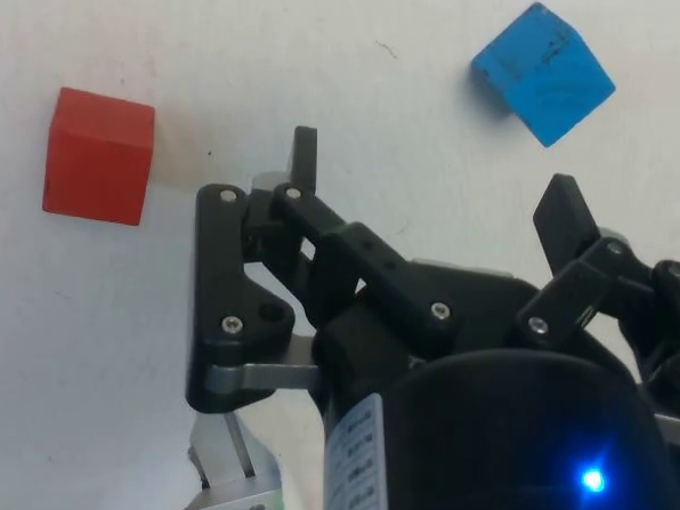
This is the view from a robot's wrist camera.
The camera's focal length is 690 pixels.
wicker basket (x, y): not in the image
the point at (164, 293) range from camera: 18.5 inches
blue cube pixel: (542, 73)
